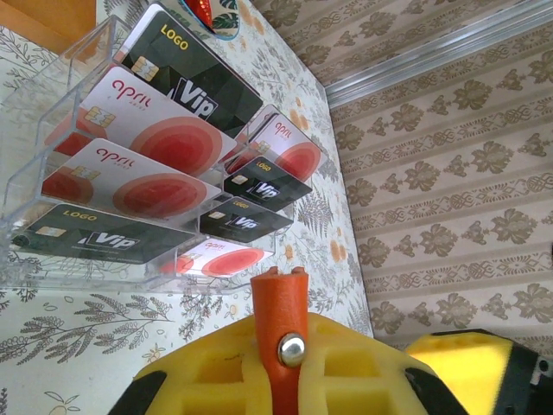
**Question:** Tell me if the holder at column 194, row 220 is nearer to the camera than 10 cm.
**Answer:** no

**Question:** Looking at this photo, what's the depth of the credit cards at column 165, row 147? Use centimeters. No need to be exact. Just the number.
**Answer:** 19

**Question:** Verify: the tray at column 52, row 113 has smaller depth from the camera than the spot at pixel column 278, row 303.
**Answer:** no

